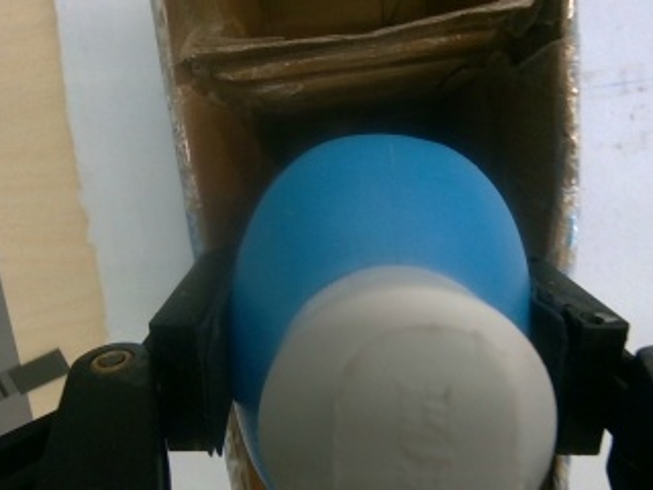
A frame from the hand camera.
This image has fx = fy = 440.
Input: Depth to the blue bottle located at (380, 254), please. A rough figure will do.
Output: The camera is 73 millimetres from the blue bottle located at (380, 254).
Input: How far is the surface at (256, 141) from me, looking through this camera? A rough figure will do.
Output: The depth is 187 millimetres.
Input: From where the camera is, is the surface at (598, 188) the more distant one compared to the white cap located at (407, 393)? Write 1 for yes and 0 for no.
Output: 1
Input: Judging by depth only, is the surface at (86, 384) nearer to the viewer than the surface at (15, 58)? Write 1 for yes and 0 for no.
Output: 1
Input: what's the real distance the white cap located at (407, 393) to the blue bottle located at (380, 254)
A rough figure will do.
Output: roughly 24 millimetres
Input: Is the surface at (164, 190) located more distant from the camera compared to the surface at (509, 280)? Write 1 for yes and 0 for no.
Output: 1
Input: I'd like the distance from the camera to the surface at (39, 370). A rough figure will do.
Output: 319 millimetres from the camera.
Input: How much distance lies between the surface at (15, 58) and the surface at (509, 280), point to point? A rough figure will do.
Output: Around 338 millimetres.
